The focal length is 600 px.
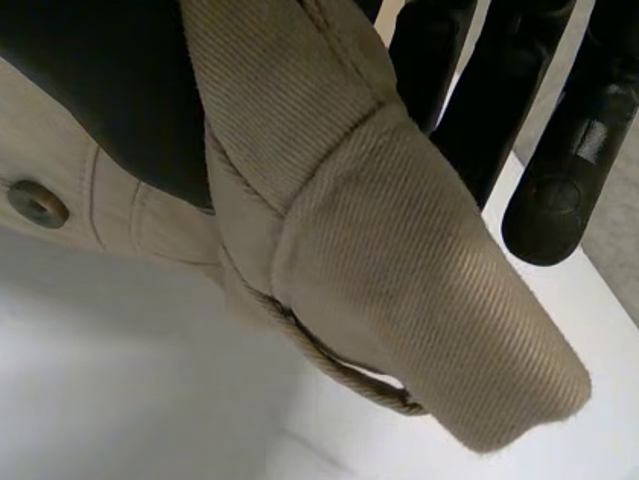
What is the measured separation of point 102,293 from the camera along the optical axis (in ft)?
0.838

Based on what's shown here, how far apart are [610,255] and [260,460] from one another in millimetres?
540

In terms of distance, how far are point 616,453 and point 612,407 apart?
49 millimetres

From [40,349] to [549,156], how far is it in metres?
0.192

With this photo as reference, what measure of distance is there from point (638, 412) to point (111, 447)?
461mm

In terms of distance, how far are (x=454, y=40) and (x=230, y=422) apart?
18.4cm

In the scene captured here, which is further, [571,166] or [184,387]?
[184,387]

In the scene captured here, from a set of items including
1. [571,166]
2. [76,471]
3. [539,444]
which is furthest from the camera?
[539,444]

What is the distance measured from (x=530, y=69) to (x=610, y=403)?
44.4 cm

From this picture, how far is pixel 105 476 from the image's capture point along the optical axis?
212 mm

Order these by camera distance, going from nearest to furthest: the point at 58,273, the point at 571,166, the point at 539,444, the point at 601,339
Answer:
the point at 571,166 < the point at 58,273 < the point at 539,444 < the point at 601,339

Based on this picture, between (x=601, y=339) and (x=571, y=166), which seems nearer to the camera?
(x=571, y=166)

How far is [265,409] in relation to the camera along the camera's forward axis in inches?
10.61

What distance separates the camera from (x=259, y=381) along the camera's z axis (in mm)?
277

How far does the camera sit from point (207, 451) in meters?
0.240

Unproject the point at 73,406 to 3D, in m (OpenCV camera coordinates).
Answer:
(-0.088, 0.060, 0.220)

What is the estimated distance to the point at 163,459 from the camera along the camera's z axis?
0.228m

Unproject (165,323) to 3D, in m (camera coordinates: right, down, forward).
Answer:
(-0.067, 0.036, 0.265)

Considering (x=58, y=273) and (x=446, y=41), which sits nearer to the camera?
(x=446, y=41)

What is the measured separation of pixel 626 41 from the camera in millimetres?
108

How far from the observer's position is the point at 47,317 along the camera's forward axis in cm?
23.4

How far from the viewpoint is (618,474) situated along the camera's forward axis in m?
0.420

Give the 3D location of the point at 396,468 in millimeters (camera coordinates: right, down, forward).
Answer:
(38, 114, 295)
